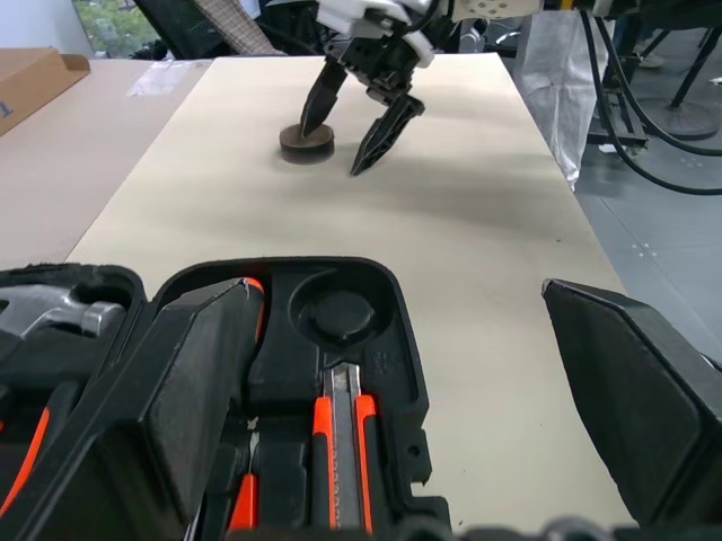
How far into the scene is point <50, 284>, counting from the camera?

26.1 centimeters.

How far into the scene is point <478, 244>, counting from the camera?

31.7 centimeters.

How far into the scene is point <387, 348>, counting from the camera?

22.6 centimeters.

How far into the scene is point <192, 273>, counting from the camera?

26.1 centimeters.

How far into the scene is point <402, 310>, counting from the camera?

23.6 centimeters.

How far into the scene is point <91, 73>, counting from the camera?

60.6 centimeters.

